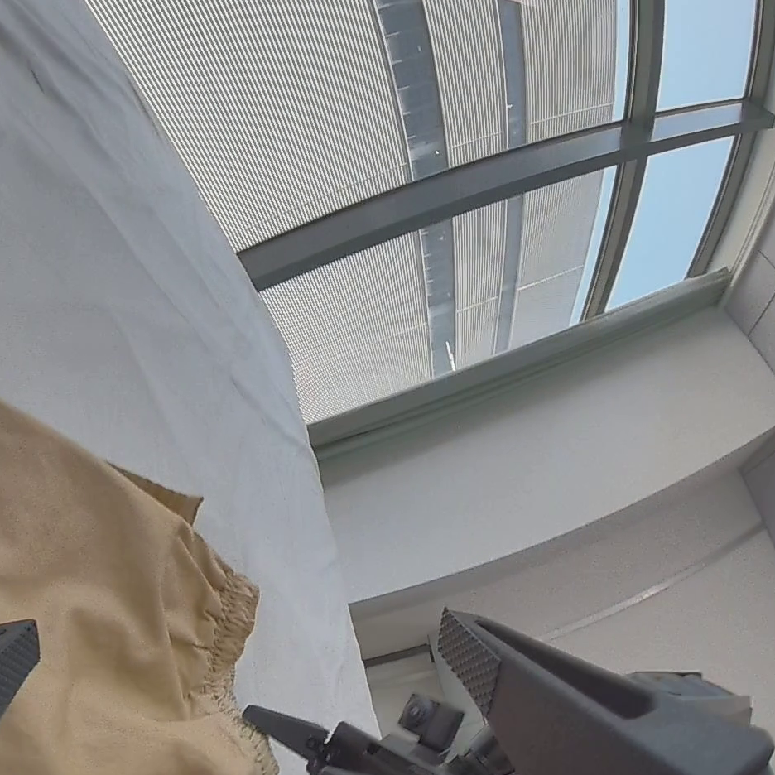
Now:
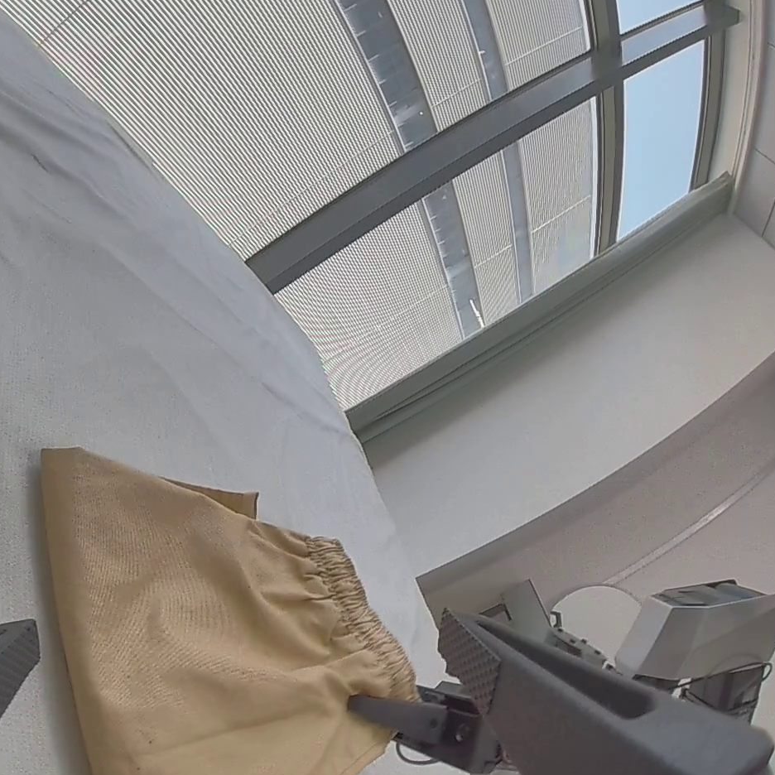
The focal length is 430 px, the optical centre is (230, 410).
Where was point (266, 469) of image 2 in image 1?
[216, 470]
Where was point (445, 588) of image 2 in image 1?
[374, 618]
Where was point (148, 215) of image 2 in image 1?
[143, 176]
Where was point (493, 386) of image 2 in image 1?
[452, 429]
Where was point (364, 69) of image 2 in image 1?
[392, 97]
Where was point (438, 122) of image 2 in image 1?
[452, 160]
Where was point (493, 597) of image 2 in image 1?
[418, 636]
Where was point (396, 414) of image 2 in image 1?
[348, 440]
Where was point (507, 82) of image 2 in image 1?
[529, 138]
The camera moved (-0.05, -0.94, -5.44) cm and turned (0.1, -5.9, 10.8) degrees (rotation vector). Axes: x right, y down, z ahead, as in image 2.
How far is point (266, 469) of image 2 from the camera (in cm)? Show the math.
Same point in image 1: (216, 470)
Lens distortion: small
Without the rotation = (216, 470) rotated by (-0.1, 5.9, -10.8) degrees = (272, 468)
Shift in x = 272 − 266 = 6 px, too small to triangulate
Depth ≈ 53.7 cm
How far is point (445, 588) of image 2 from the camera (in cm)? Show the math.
Same point in image 1: (374, 618)
Lens distortion: too large to triangulate
Depth ≈ 194.8 cm
